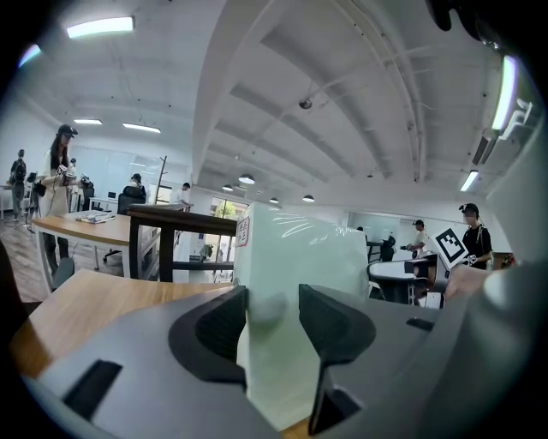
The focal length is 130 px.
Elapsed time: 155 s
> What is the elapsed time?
155 s
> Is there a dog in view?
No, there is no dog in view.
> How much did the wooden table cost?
The photo can't show what the table cost.
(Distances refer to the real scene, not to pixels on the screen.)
> Distance from the spot at 302,123 to the spot at 272,331? No need to be exact.
4.2 m.
> How far does the spot at 303,281 lie from the point of view of this shot? No need to be exact.
0.1 m.
> Which is the more distant of the spot at 238,172 and the spot near 299,256?
The spot at 238,172.
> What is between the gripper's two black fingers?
A pale, whitish-green boxy object
> Work out how far the spot at 339,148 is from the camera's viewpoint. No need to be exact.
3.8 m.
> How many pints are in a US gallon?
8 pints
